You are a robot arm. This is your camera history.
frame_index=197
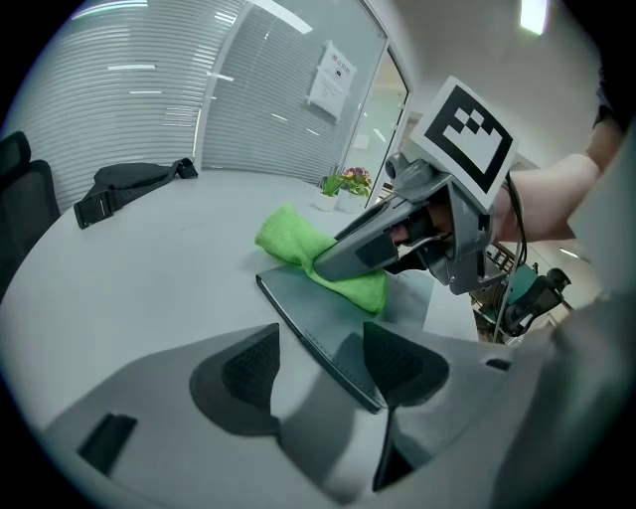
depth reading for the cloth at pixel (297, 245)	14.1 cm
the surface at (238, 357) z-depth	3.9 cm
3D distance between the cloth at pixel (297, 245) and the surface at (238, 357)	10.9 cm
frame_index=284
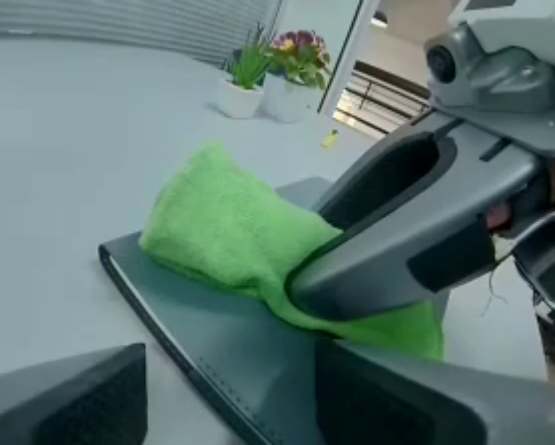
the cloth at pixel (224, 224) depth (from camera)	10.6 cm
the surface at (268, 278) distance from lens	11.5 cm
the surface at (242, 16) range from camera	102.2 cm
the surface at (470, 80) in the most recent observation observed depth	10.7 cm
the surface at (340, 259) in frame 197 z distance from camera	13.1 cm
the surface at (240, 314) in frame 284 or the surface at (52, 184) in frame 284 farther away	The surface at (52, 184) in frame 284
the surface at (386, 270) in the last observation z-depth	10.2 cm
